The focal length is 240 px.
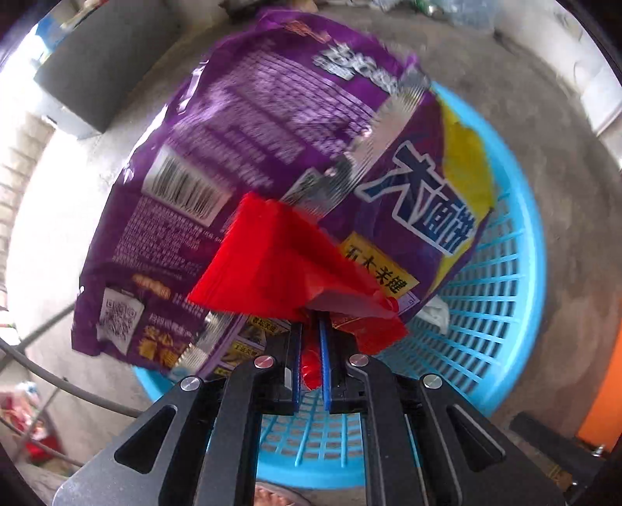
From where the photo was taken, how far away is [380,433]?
0.143 ft

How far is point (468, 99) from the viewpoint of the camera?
1.183ft

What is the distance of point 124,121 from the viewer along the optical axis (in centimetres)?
53.6

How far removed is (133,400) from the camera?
0.368 m

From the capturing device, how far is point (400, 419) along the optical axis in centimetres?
4.7

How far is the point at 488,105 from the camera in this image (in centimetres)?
35.0

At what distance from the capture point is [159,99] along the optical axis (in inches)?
20.36

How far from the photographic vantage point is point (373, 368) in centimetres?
6.9

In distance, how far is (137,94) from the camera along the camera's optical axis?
21.93 inches

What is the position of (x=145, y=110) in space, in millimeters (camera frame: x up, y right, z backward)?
(461, -516, -521)
